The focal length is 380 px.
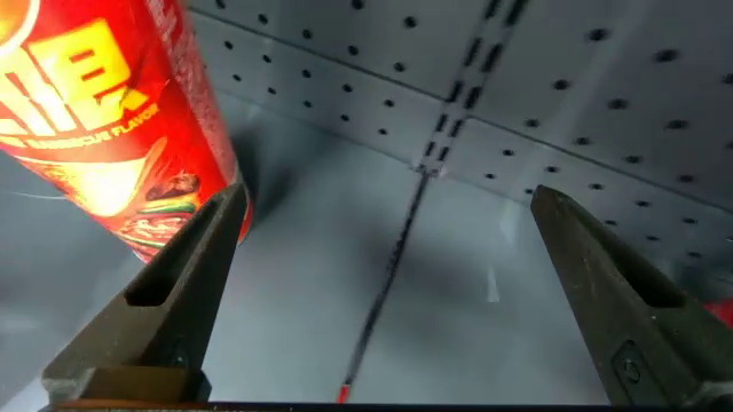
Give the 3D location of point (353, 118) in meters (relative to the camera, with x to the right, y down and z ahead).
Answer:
(-0.006, -0.058, 0.239)

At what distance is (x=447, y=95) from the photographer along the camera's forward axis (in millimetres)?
199

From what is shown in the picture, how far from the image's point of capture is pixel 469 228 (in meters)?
0.237

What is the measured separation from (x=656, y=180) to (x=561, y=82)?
8.2 centimetres

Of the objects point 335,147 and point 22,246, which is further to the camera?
point 335,147

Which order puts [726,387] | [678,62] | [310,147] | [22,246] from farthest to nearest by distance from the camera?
[310,147]
[22,246]
[678,62]
[726,387]

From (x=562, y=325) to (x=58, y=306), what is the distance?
10.45 inches

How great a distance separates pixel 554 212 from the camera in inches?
4.23

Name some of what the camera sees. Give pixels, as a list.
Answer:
- can (115,126)

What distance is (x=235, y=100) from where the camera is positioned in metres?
0.261

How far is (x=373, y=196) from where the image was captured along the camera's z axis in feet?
0.791

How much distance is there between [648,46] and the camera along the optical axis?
14.2 cm

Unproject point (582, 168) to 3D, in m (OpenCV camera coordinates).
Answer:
(0.123, -0.023, 0.209)

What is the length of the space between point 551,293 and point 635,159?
0.086 meters

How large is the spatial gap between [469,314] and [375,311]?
5.3 centimetres

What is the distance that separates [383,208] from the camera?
237 millimetres

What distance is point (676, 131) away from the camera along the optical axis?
0.168m

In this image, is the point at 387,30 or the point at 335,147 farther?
the point at 335,147
